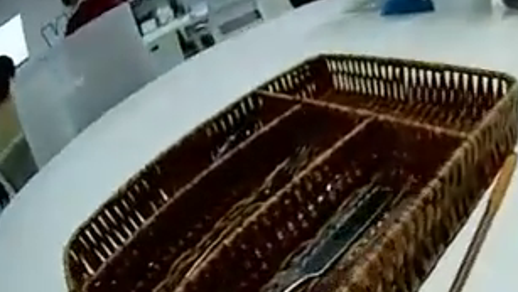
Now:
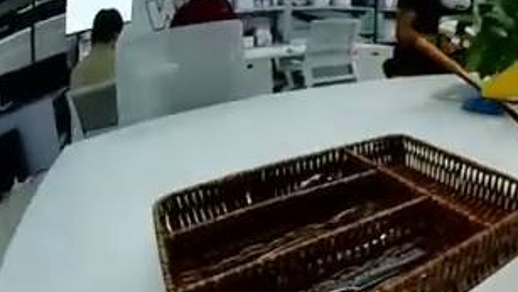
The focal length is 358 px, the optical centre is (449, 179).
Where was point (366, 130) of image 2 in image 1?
[281, 66]
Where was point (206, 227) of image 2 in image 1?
[121, 255]
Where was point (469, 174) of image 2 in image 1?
[415, 78]
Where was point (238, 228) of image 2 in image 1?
[158, 238]
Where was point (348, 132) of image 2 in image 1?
[264, 74]
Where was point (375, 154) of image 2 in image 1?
[296, 87]
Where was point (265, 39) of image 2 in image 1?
[167, 16]
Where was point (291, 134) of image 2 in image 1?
[203, 98]
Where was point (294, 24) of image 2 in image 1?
out of view
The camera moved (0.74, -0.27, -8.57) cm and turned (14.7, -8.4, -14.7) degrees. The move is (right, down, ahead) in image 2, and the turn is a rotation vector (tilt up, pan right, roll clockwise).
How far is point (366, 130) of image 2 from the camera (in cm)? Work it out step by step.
Match in image 1: (281, 66)
Lens distortion: too large to triangulate
Depth ≈ 68.5 cm
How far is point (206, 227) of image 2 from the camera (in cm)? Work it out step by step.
Match in image 1: (121, 255)
Lens distortion: too large to triangulate
Depth ≈ 26.5 cm
